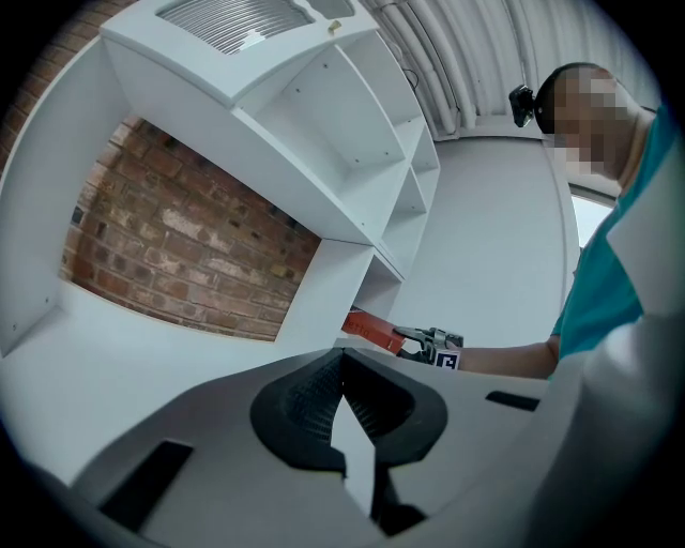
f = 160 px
**If you measured from the camera, would pixel (255, 206) or the book at (373, 330) be closer?
Options: pixel (255, 206) | the book at (373, 330)**
the book at (373, 330)

**Taking pixel (331, 323) as the closer one, how much farther is pixel (324, 163)?
Options: 28 mm | 16 mm | 50 mm | 89 mm**
89 mm

**I want to know how far pixel (471, 154) is from the camera.
Options: 452 mm | 647 mm | 928 mm**
928 mm

**the depth at pixel (272, 223)?
Options: 852 mm | 510 mm**
510 mm

**closer one? pixel (377, 309) / pixel (446, 269)
Options: pixel (377, 309) | pixel (446, 269)**
pixel (377, 309)

**How far is the book at (373, 330) to pixel (471, 154)?
Options: 2922 mm | 1586 mm**
1586 mm

